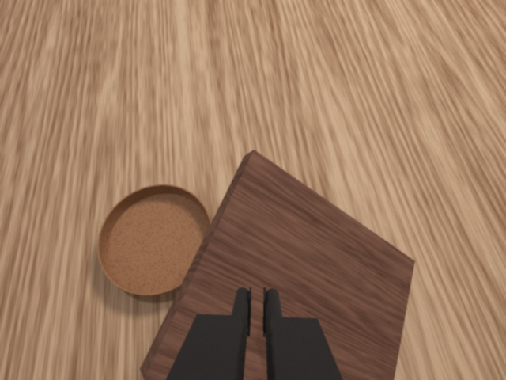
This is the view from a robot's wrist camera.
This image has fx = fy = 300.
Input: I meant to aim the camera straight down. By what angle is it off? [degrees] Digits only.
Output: 25
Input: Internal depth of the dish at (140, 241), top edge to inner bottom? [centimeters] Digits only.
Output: 1.4
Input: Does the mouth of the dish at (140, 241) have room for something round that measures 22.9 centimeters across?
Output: No
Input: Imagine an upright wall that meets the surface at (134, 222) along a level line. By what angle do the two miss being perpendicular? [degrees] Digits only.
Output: 0
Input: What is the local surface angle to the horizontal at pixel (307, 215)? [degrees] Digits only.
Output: 31
